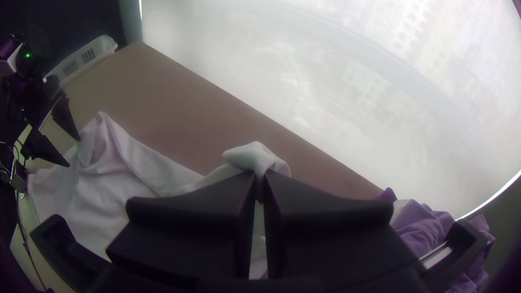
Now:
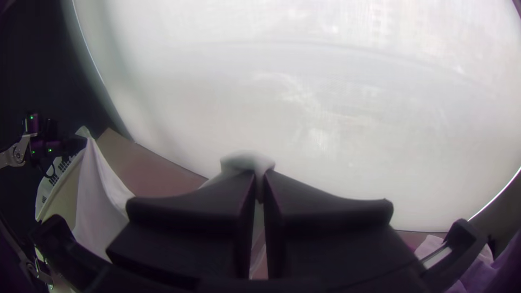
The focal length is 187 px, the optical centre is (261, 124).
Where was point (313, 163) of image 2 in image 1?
[326, 127]
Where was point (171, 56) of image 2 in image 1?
out of view
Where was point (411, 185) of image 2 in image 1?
[393, 174]
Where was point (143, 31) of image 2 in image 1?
out of view
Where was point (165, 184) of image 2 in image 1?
[206, 98]
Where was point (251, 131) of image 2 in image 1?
[285, 83]
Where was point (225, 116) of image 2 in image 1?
[267, 64]
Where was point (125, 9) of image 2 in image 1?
out of view
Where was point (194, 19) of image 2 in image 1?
out of view
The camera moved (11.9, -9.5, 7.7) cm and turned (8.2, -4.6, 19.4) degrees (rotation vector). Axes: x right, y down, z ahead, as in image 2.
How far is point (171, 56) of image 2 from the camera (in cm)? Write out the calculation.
Same point in image 1: out of view, so can't triangulate
Depth by eye ≈ 49.5 cm
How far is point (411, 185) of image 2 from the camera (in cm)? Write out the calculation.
Same point in image 1: (393, 174)
Lens distortion: too large to triangulate
Depth by eye ≈ 35.7 cm
